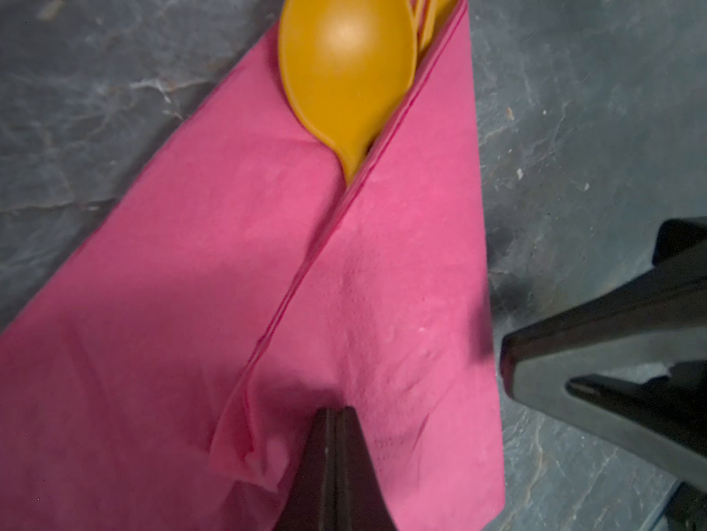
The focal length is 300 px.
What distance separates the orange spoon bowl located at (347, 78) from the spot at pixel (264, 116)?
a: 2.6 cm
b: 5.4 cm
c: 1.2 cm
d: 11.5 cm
a

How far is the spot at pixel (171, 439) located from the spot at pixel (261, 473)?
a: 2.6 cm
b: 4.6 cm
a

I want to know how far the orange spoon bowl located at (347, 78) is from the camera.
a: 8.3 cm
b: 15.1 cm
a

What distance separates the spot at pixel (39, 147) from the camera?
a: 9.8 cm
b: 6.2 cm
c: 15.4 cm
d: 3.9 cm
b

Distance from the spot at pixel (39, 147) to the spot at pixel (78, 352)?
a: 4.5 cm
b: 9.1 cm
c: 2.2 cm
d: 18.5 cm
a

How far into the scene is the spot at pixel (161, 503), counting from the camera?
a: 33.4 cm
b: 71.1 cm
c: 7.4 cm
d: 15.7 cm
c

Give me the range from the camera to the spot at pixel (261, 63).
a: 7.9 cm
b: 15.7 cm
a

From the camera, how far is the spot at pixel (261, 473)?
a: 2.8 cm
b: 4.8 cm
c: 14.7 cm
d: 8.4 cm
d

